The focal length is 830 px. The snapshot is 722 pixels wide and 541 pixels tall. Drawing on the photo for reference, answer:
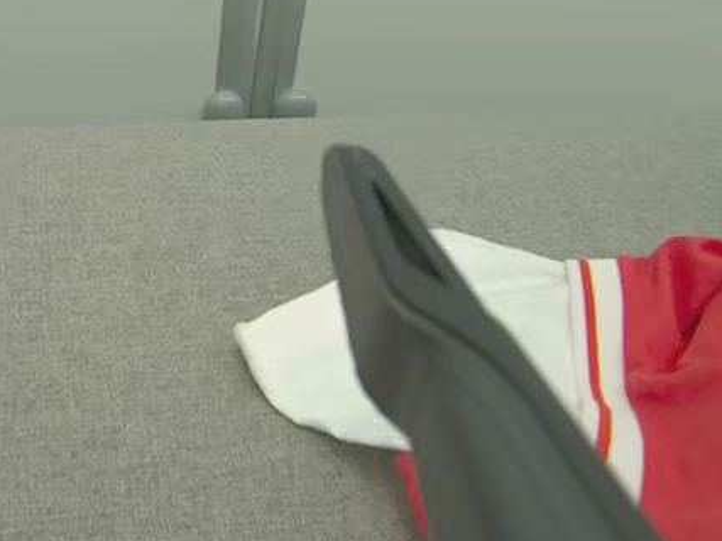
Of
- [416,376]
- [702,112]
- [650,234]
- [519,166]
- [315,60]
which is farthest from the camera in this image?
[315,60]

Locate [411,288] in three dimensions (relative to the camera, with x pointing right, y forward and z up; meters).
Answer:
(0.005, 0.088, -0.002)

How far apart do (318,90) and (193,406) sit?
55.2 cm

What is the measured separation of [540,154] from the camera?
0.46m

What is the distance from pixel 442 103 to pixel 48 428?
2.113ft

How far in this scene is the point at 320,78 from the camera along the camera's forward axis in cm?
76.8

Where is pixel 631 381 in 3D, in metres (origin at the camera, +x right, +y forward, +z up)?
(0.080, 0.293, -0.032)

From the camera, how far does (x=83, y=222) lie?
333mm

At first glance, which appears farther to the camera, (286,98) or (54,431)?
(286,98)

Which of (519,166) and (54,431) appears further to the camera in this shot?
(519,166)

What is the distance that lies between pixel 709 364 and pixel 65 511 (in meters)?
0.19

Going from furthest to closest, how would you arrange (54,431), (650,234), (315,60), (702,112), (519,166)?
(315,60) → (702,112) → (519,166) → (650,234) → (54,431)

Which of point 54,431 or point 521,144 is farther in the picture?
point 521,144

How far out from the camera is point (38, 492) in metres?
0.23

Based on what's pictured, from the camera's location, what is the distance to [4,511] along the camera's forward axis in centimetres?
22.5

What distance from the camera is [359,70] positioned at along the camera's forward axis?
777mm

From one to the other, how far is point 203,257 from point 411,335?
25.1 centimetres

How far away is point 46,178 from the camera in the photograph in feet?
1.17

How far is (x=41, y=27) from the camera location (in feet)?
2.10

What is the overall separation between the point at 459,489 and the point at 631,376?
0.23 meters

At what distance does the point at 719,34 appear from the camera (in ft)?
2.93

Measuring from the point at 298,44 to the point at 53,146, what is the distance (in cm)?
39.0

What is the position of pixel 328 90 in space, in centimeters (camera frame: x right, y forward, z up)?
(-2.7, 78.0, 16.8)
